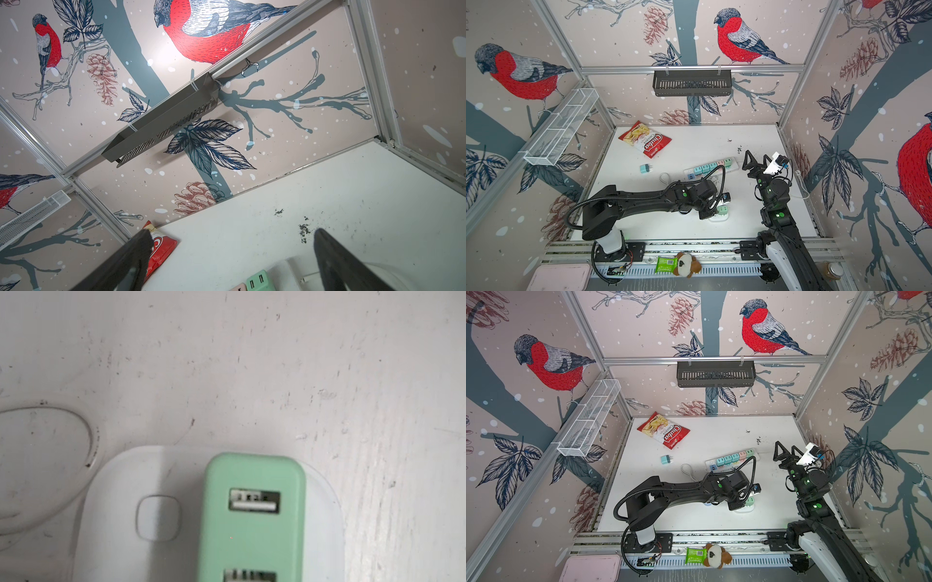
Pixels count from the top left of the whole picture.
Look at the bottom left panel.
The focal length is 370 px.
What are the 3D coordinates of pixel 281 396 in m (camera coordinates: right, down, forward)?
(0.022, -0.017, 0.174)

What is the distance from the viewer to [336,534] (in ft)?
0.456

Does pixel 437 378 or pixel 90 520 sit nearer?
pixel 90 520

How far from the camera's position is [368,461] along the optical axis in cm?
16.9

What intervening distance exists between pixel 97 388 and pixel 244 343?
0.235 ft

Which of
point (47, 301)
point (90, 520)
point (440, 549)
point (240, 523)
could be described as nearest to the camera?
point (240, 523)

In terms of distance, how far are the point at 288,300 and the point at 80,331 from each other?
10.1 cm

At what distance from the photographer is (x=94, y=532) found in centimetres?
13.6

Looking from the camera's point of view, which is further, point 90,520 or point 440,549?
point 440,549

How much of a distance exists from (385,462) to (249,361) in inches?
2.98

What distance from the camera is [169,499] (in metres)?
0.136

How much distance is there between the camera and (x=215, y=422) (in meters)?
0.173

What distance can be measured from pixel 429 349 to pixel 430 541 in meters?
0.083

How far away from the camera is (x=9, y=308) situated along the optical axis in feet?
0.602

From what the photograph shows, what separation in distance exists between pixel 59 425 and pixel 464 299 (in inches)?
7.84

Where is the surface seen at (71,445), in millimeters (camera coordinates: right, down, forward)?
(-74, 4, 172)

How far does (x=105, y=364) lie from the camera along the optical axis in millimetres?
178

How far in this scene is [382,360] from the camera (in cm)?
17.7

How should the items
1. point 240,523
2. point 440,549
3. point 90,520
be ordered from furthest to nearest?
point 440,549 → point 90,520 → point 240,523

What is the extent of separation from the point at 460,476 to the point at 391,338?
0.218ft

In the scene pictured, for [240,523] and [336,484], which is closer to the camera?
[240,523]

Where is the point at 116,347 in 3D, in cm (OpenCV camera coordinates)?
(-5.5, -3.9, 17.9)

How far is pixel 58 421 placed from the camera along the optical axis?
0.174 meters
